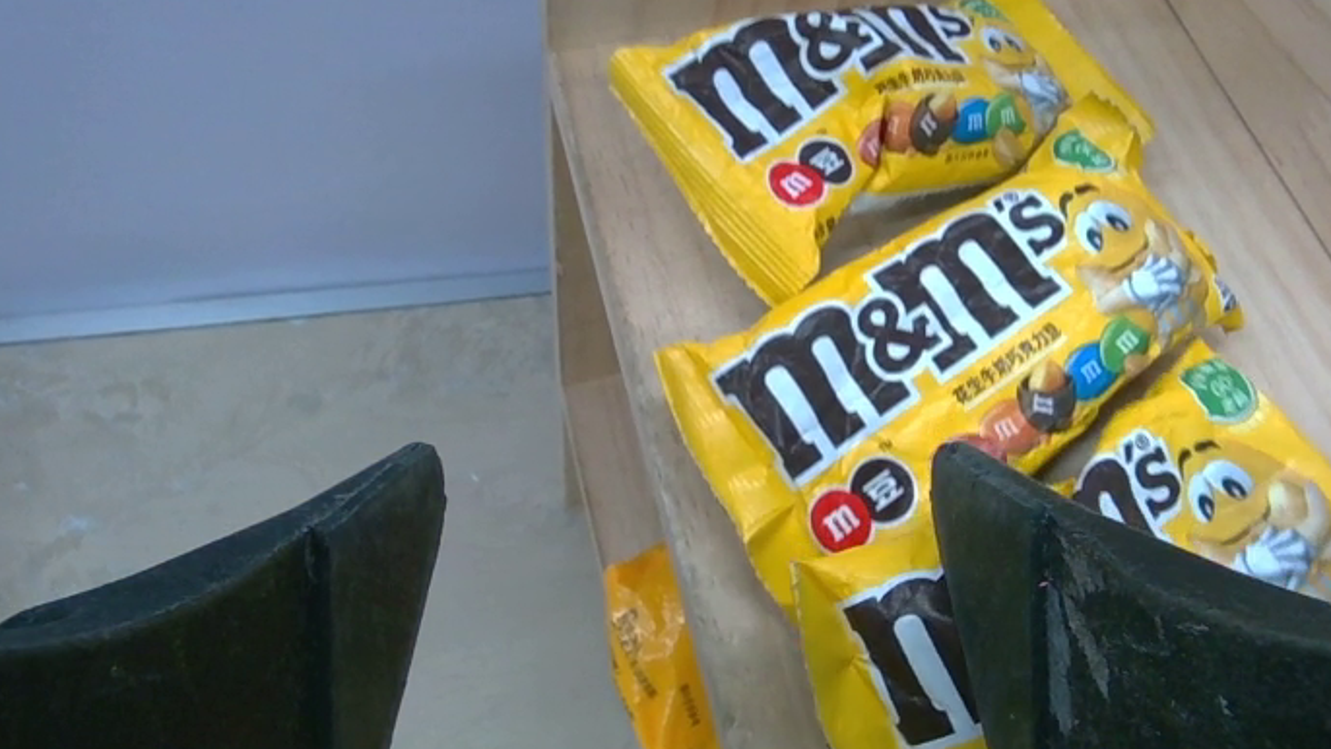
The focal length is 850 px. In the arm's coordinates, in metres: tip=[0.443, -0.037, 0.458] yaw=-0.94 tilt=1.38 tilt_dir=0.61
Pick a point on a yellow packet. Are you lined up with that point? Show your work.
Yellow packet: at (815, 111)
Spot straight below the gripper: (677, 499)
Gap right in the image: about 0.027 m
Gap up in the image: about 0.081 m
Image right, in the arm's axes = (cos(yaw), sin(yaw)) = (cos(-0.94), sin(-0.94)) = (0.590, -0.808)
Image up, in the arm's axes = (-sin(yaw), cos(yaw)) = (0.808, 0.590)
Move = gap right * image right + gap up * image up = 0.027 * (0.590, -0.808) + 0.081 * (0.808, 0.590) = (0.081, 0.026) m
New position = tip + move = (0.443, -0.037) + (0.081, 0.026) = (0.524, -0.011) m
Length of the move = sqrt(0.081^2 + 0.026^2) = 0.085 m
Lined up (within 0.02 m)? 0.085 >= 0.02, so no
